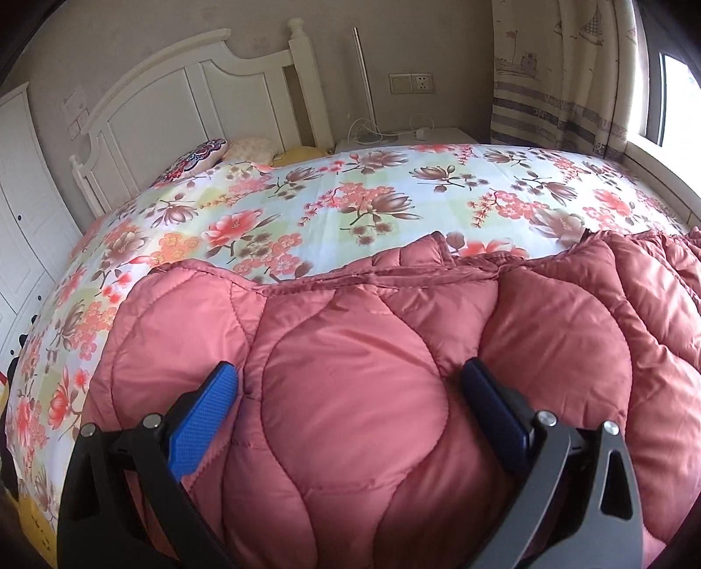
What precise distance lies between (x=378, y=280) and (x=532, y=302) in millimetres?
85

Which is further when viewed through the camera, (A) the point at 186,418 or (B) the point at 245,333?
(B) the point at 245,333

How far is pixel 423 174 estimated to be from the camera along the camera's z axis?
319 millimetres

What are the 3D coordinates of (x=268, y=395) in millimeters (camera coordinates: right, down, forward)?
(-35, 46, 108)

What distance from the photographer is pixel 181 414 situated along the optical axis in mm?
70

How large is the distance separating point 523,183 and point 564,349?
0.28m

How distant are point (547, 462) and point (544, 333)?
0.07 m

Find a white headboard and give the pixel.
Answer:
(197, 101)

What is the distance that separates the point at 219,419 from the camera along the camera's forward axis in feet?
0.30

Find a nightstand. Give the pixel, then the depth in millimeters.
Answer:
(408,136), 854 millimeters

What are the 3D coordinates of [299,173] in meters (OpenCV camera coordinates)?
(-0.078, -0.182, 0.393)

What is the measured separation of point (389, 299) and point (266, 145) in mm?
1005

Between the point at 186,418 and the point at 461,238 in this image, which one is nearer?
the point at 186,418

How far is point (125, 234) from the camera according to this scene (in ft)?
0.93

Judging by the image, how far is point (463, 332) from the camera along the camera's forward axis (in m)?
0.12

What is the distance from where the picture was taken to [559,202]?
0.780ft

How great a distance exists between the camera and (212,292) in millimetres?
138

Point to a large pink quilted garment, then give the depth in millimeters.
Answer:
[351,394], 100 millimeters

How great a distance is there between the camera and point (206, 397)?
84 mm

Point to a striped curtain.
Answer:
(552,88)

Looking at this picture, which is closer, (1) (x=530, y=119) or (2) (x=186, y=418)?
(2) (x=186, y=418)
